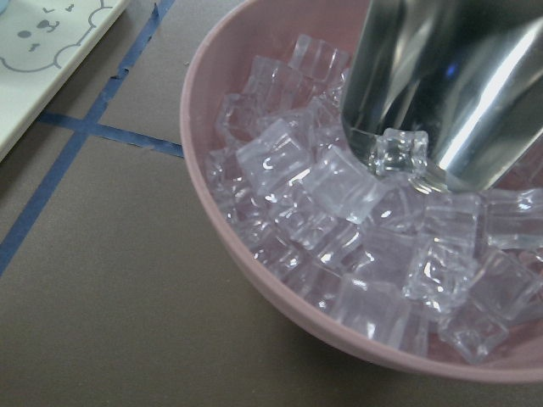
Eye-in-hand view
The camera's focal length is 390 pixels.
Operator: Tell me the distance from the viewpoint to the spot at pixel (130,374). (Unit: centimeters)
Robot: 18.7
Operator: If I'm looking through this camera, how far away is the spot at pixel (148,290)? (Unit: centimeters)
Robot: 20.8
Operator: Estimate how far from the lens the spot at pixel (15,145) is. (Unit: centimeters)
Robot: 24.5
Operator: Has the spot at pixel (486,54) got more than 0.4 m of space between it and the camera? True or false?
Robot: false
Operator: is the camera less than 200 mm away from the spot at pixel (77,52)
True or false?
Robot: false
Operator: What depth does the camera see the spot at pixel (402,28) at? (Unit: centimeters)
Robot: 18.2
